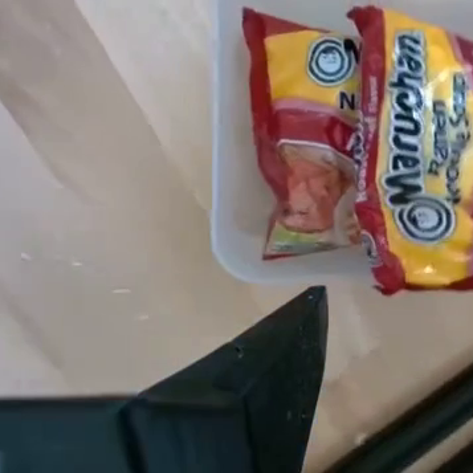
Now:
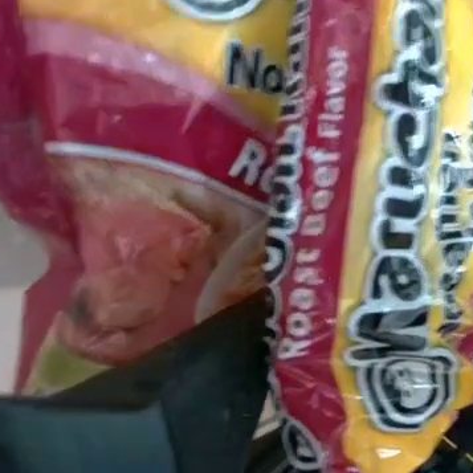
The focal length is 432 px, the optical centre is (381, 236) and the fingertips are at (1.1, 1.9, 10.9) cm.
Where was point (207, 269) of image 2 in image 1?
[339, 193]
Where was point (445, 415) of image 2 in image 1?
[455, 244]
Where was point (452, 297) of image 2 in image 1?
[454, 184]
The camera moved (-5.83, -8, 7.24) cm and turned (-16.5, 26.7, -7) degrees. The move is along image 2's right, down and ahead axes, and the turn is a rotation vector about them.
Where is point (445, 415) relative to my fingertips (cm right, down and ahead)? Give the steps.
Match in image 1: (455, 244)
Lens distortion: small
Without the rotation = (455, 244) rotated by (16.5, -26.7, 7) degrees = (254, 109)
Shift in y = 109 - 415 = -306 px
Pixels from centre = 109 - 236 = -127 px
Depth = (focal length · move down - pixels from centre · move ahead) / shift = (432 · (-8) - (-127) · 7.24) / (-306) = (-3456 - (-919.48)) / (-306) = -2536.52 / (-306) = 8.3 cm
Right of the camera = (x - centre x) · depth / focal length = (445 - 381) · 8.3 / 432 = 1.2 cm
Down from the camera = (y - centre y) · depth / focal length = (415 - 236) · 8.3 / 432 = 3.4 cm
Offset = (right, down, depth) - fingertips = (1.2, 3.4, 8.3) - (1.1, 1.9, 10.9) = (0.1, 1.5, -2.6) cm
Between the fingers? maybe
